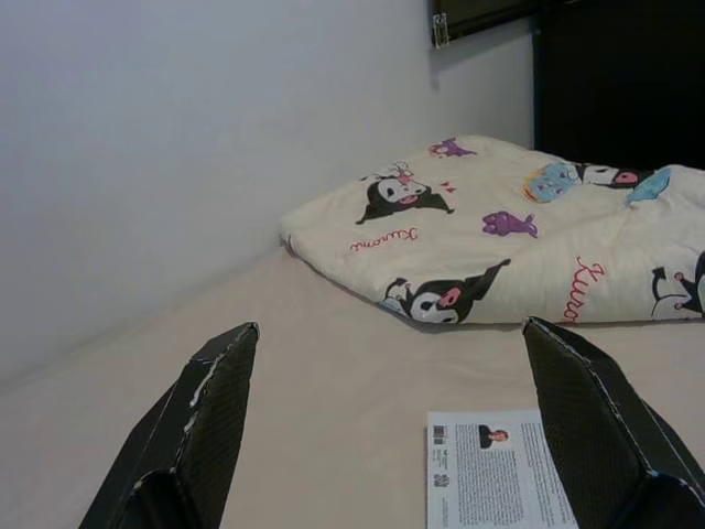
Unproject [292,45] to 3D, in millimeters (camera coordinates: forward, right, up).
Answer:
(961, -139, 463)

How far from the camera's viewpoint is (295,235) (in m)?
1.027

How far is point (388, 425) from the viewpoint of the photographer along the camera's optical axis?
2.009 feet

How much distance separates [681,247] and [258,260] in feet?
2.654

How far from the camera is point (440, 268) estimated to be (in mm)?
818

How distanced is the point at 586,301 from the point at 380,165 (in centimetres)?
67.9

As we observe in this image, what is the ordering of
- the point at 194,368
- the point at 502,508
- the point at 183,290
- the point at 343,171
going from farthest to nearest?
the point at 343,171 > the point at 183,290 > the point at 502,508 > the point at 194,368

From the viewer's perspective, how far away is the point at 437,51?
1237 millimetres

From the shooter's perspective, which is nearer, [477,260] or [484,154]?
[477,260]

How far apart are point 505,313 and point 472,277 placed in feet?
0.261

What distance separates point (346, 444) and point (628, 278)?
472 millimetres

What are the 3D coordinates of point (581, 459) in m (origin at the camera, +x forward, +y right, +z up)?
(0.087, 0.043, -0.038)

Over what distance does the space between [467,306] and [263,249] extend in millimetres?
533

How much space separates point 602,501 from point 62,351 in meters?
1.012

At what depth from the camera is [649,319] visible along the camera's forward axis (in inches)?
26.43

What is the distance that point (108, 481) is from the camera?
6.6 centimetres

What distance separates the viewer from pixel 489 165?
44.80 inches

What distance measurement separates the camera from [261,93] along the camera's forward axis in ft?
3.117

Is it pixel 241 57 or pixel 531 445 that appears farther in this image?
pixel 241 57

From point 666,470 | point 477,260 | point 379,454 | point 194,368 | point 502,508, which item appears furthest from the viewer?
point 477,260

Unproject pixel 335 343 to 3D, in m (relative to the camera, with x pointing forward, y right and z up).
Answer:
(0.778, -0.038, -0.137)

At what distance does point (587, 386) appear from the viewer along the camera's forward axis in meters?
0.085

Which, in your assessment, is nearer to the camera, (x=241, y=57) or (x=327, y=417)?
(x=327, y=417)
